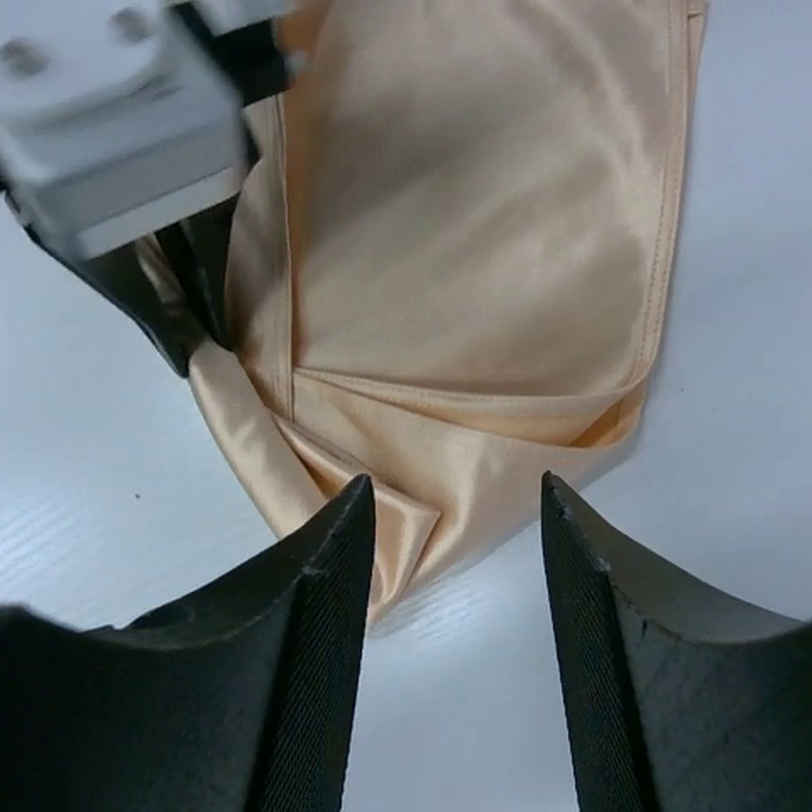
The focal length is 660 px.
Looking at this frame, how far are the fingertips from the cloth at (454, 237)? 156 millimetres.
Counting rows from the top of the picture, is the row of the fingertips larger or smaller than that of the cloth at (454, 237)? Larger.
